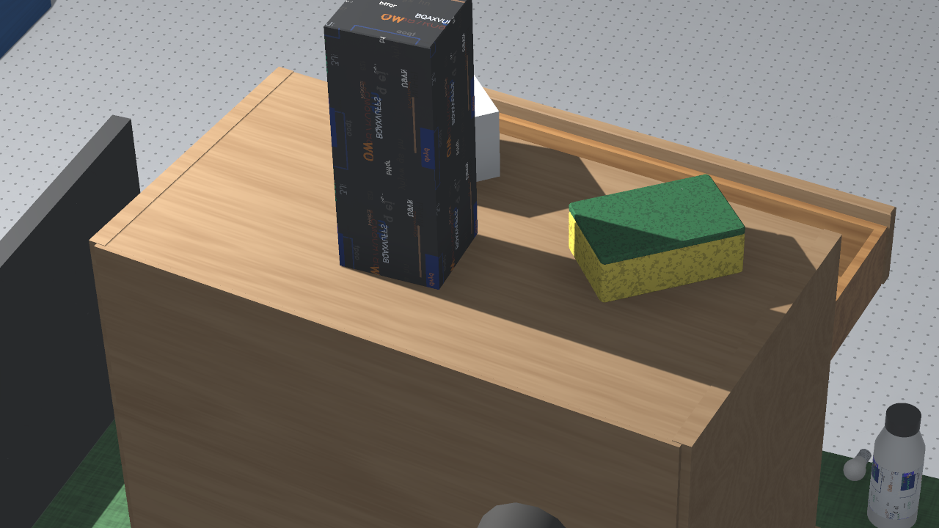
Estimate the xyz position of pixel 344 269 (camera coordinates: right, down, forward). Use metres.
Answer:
(-0.088, 0.004, 1.727)

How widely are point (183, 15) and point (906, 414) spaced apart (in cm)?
223.5

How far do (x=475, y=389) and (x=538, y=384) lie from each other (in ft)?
0.144

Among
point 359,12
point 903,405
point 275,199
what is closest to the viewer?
point 359,12

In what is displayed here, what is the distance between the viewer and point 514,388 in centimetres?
162.2

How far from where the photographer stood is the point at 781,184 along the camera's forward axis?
1.975 metres

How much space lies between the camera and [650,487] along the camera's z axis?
1.607m

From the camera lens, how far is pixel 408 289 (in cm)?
170.7

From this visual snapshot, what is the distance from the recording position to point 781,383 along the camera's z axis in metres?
1.718

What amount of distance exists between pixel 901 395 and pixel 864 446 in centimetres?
11.9

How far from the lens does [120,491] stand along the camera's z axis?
2.216 meters

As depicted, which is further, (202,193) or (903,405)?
(903,405)

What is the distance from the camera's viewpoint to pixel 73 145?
3801 mm

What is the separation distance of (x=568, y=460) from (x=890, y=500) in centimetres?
58.9

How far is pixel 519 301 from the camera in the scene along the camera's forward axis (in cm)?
169.5

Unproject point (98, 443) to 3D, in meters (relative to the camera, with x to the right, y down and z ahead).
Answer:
(-0.343, 0.166, 2.269)

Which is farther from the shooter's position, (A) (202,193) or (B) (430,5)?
(A) (202,193)

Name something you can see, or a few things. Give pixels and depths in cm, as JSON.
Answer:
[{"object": "box", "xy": [403, 136], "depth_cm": 163.5}, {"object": "sponge", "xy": [656, 237], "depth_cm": 168.2}]
